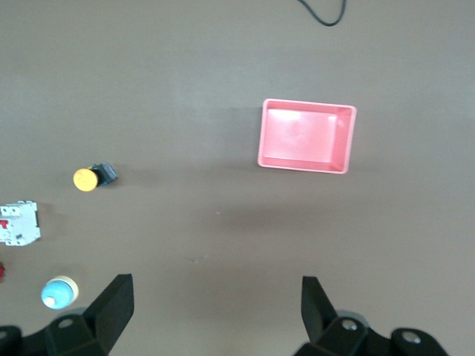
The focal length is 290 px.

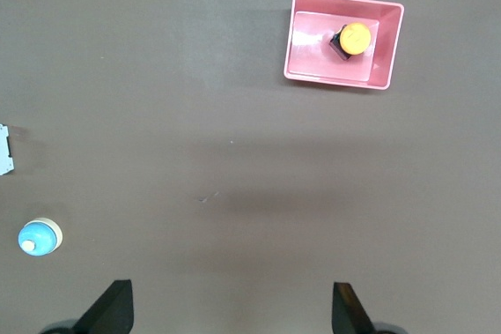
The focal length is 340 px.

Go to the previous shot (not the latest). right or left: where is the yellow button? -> left
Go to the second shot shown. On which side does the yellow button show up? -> right
